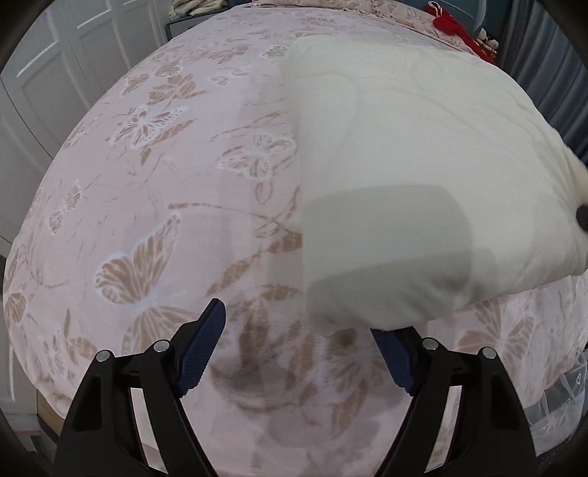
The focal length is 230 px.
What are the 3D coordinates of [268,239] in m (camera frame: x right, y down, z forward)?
(-0.019, 0.001, 0.166)

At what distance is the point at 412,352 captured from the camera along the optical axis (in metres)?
0.067

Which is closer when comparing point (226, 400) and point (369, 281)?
point (369, 281)

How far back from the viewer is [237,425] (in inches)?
4.15

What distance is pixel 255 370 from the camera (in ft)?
0.409

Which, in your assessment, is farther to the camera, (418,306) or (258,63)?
(258,63)

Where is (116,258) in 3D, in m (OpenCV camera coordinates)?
(-0.150, 0.017, 0.148)

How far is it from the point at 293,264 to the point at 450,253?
0.359 feet

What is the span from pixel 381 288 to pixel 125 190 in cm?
23.8

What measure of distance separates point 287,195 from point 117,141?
254 mm

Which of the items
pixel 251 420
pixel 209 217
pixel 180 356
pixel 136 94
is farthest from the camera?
pixel 136 94

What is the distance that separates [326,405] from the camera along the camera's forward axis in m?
0.116

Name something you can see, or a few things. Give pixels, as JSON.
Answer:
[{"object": "red cloth", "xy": [456, 29]}, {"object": "garment", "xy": [404, 165]}]

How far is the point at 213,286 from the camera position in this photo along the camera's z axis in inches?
5.81

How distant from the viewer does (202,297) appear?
5.65 inches

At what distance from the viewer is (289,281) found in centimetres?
15.2

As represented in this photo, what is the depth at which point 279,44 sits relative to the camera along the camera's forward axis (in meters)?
0.359

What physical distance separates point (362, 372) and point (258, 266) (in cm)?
10.3
